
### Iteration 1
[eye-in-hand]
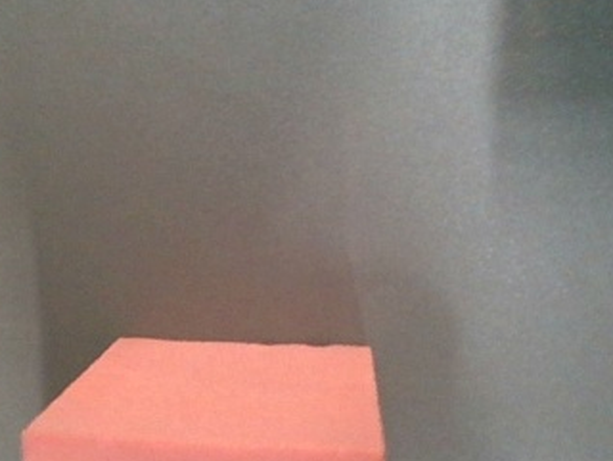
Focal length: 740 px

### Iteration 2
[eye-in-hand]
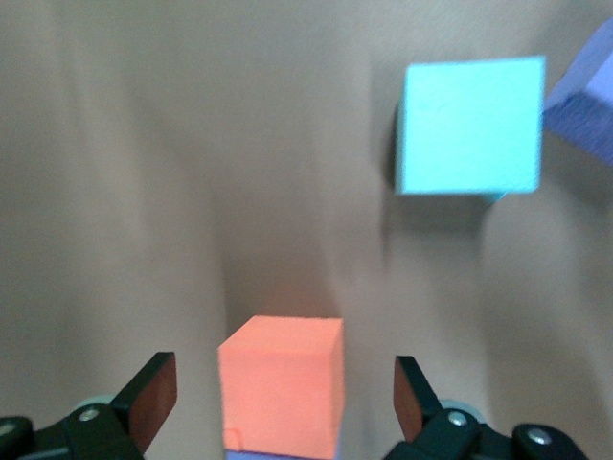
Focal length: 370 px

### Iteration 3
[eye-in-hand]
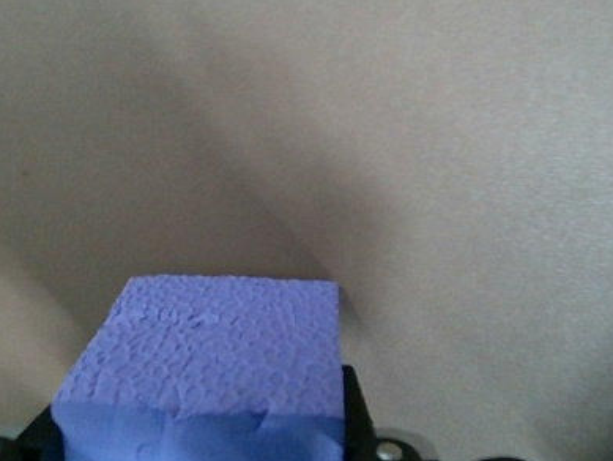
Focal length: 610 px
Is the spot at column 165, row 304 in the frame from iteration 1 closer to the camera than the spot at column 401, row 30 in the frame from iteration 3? No.
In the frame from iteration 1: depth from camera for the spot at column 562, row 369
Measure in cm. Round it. 18cm.

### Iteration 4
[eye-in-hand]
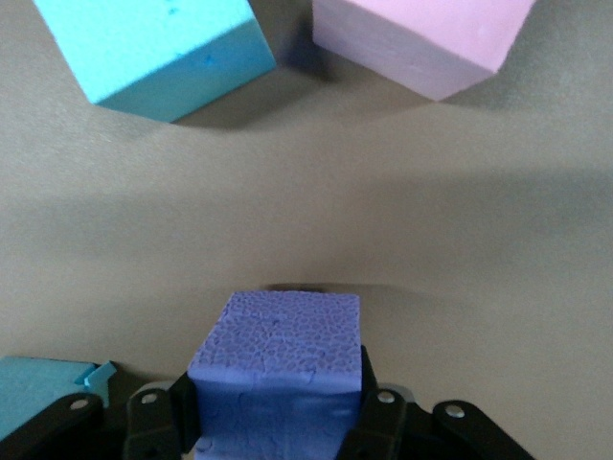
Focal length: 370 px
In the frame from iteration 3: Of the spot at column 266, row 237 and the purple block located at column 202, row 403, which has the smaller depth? The purple block located at column 202, row 403.

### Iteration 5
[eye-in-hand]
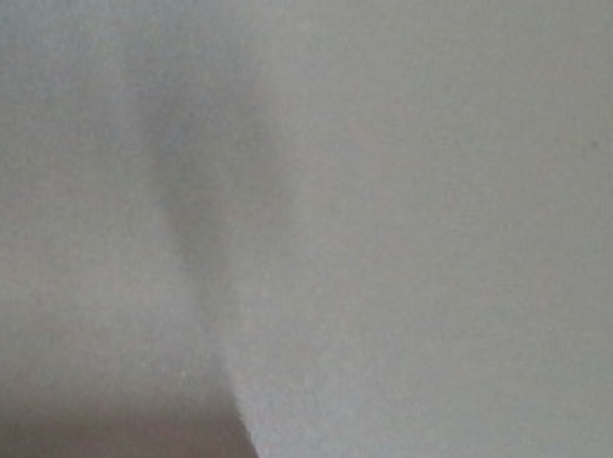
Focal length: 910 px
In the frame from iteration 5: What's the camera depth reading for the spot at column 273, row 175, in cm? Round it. 23cm.
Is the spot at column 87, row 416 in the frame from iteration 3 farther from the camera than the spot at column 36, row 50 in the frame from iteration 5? No.
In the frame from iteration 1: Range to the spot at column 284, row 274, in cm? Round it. 18cm.
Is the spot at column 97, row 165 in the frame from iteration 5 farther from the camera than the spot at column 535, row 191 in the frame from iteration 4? Yes.
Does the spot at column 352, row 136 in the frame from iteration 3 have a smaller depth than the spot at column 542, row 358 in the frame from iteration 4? Yes.
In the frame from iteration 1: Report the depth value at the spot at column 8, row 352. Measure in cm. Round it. 18cm.
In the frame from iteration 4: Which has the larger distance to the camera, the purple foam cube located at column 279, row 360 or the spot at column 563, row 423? The spot at column 563, row 423.
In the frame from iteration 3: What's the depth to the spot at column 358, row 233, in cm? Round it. 17cm.
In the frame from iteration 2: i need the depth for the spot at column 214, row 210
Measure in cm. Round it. 26cm.
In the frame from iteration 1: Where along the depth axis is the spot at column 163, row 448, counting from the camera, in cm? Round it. 12cm.
